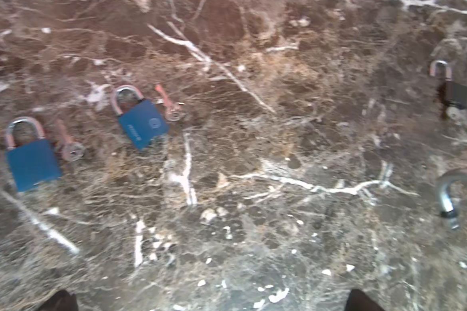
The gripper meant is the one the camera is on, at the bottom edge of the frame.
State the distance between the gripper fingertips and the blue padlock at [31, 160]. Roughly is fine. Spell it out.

Two hundred twenty millimetres.

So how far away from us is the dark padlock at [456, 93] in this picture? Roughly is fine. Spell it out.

Three hundred fifty-five millimetres.

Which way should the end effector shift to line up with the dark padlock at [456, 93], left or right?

Right.

